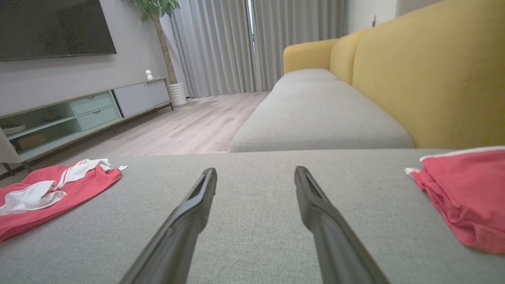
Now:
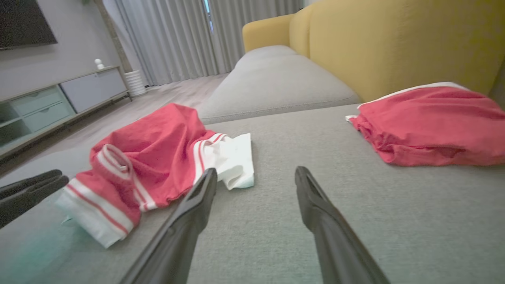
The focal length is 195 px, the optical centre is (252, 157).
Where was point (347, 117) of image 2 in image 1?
[407, 170]
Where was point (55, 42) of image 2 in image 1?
[114, 52]
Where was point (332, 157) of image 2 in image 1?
[394, 224]
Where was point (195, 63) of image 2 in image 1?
[234, 79]
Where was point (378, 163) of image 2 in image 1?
[452, 242]
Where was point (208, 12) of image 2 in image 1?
[252, 33]
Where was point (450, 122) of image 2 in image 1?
out of view
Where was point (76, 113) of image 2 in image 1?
[123, 117]
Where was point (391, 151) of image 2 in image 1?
[470, 230]
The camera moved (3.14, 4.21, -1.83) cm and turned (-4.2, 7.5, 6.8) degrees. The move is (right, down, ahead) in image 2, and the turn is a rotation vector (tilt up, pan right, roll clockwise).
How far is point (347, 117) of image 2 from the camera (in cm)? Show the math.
Same point in image 1: (407, 170)
Lens distortion: small
Without the rotation = (407, 170) rotated by (4.2, -7.5, -6.8) degrees = (369, 140)
Shift in y = 140 − 117 = 23 px
Pixels from centre = 140 − 157 = -17 px
Depth = (focal length × move down − pixels from centre × move ahead) ÷ shift = (195 × 4.21 − (-17) × (-1.83)) ÷ 23 = (820.95 − 31.11) ÷ 23 = 789.84 ÷ 23 = 34.3 cm
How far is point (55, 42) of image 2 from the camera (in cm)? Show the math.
Same point in image 1: (114, 52)
Lens distortion: too large to triangulate
Estimated depth ≈ 200.9 cm
